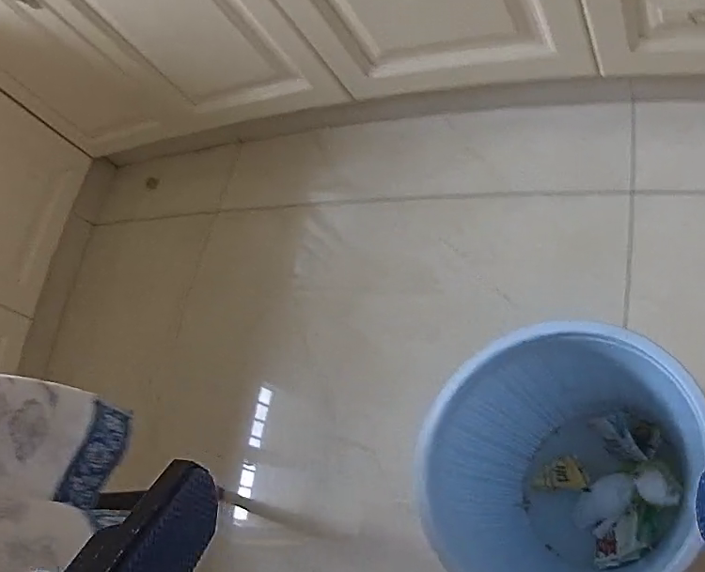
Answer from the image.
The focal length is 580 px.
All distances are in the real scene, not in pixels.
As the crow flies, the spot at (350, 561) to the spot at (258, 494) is 180 millimeters.
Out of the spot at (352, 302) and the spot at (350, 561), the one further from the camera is the spot at (352, 302).
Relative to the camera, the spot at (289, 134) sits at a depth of 1062 millimeters.
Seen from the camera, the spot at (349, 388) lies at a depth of 796 millimeters.
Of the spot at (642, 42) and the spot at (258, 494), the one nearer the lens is the spot at (642, 42).
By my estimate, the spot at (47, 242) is 1223 millimeters from the camera.
